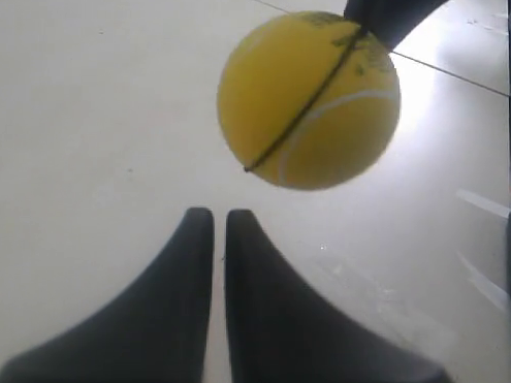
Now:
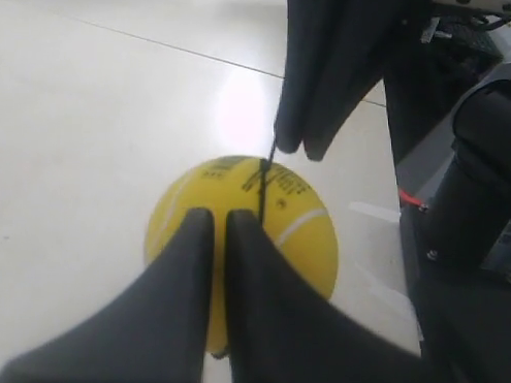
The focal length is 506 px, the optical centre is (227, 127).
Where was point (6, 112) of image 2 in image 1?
[133, 60]
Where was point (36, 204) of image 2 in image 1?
[156, 147]
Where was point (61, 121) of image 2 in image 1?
[180, 74]
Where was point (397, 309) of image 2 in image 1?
[495, 301]
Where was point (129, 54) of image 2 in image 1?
[246, 16]
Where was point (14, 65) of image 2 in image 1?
[142, 18]
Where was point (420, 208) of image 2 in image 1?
out of view
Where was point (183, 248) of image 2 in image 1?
on the gripper
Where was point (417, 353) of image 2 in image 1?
[510, 346]
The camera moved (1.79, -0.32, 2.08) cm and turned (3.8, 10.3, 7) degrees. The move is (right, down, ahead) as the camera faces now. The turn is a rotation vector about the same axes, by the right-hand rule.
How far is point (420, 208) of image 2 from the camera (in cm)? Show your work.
Same point in image 1: out of view, so can't triangulate
Depth by eye ≈ 53.8 cm
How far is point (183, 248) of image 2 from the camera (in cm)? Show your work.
Same point in image 1: it moves with the camera, so can't triangulate
Depth by eye ≈ 9.4 cm
